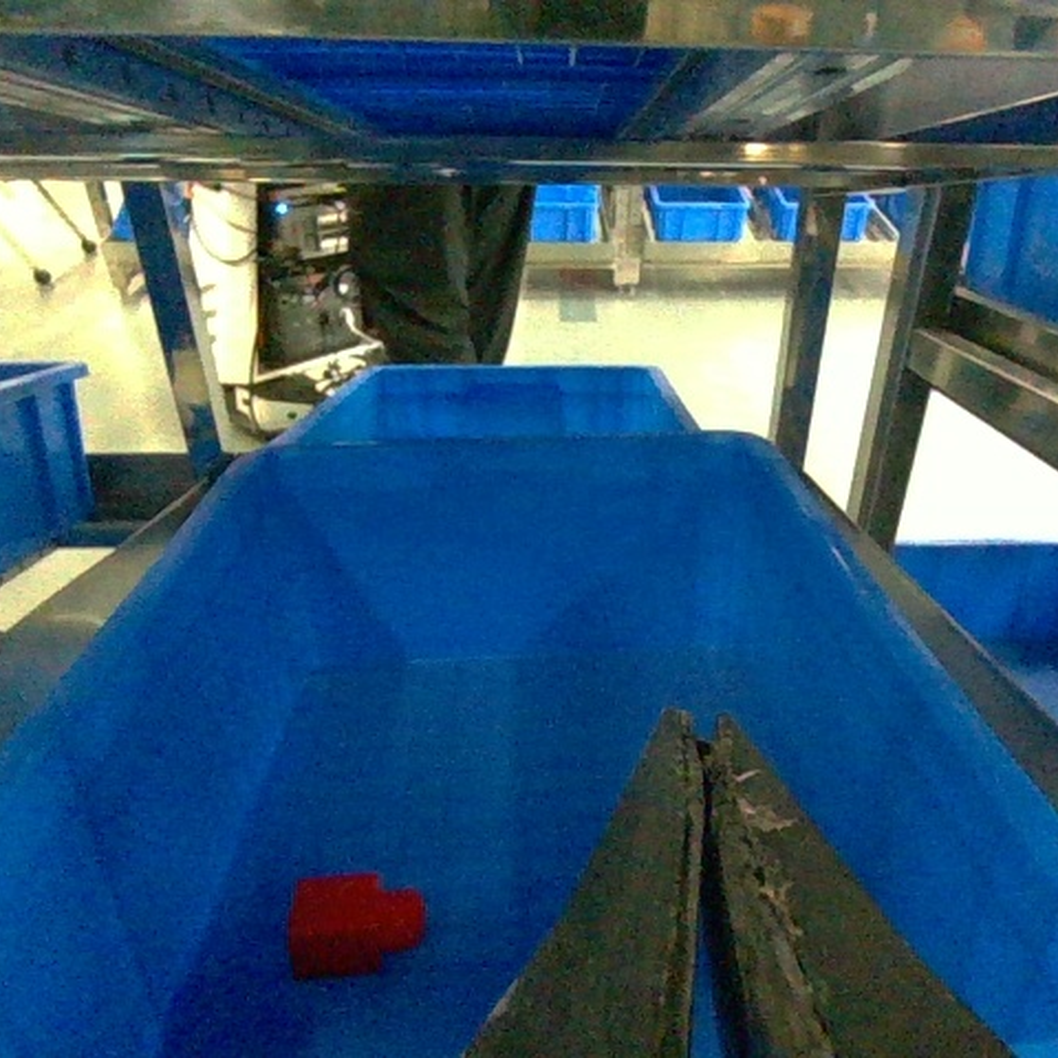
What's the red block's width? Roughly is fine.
I'd put it at 0.06 m.
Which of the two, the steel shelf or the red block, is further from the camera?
Looks like the steel shelf.
